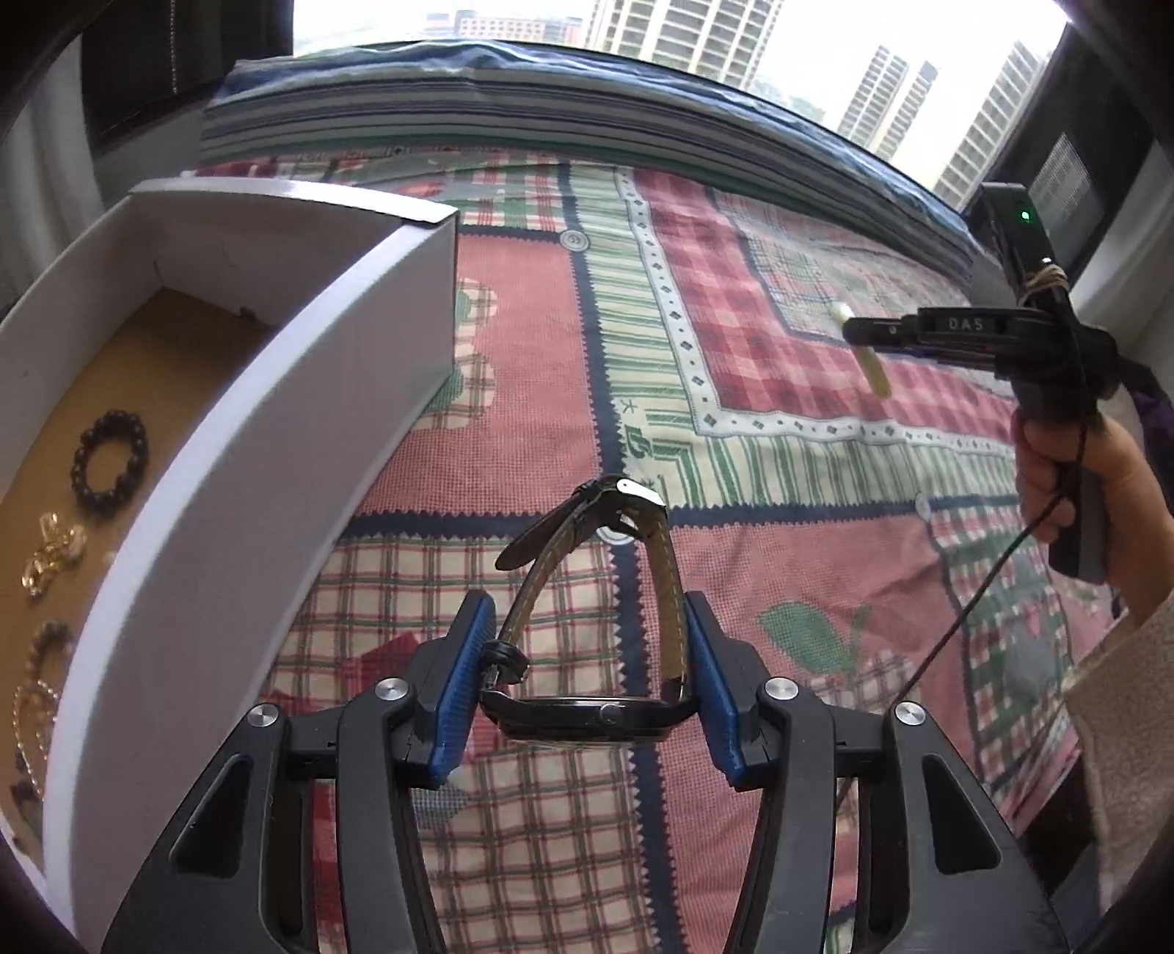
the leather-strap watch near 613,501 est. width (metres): 0.043
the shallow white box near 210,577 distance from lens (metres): 0.099
